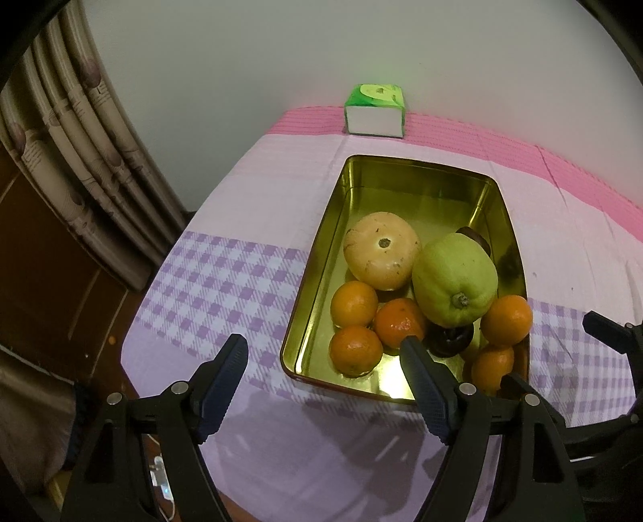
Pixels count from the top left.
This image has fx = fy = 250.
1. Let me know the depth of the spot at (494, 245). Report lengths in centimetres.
~21.4 centimetres
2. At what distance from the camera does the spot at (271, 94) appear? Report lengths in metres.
~0.454 metres
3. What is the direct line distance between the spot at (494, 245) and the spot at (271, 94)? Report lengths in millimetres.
~541 millimetres
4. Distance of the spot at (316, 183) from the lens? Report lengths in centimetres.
~30.6 centimetres
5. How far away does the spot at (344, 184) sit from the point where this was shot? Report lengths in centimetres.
~25.5 centimetres
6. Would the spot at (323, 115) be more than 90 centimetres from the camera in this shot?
No
